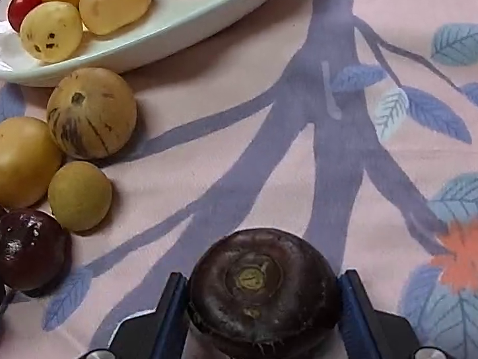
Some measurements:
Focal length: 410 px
The width across the flattish dark purple fruit near [265, 295] works out to 4.2 centimetres.
The estimated distance from the round yellow fruit near [20, 158] to the flattish dark purple fruit near [265, 295] is 12.3 centimetres.
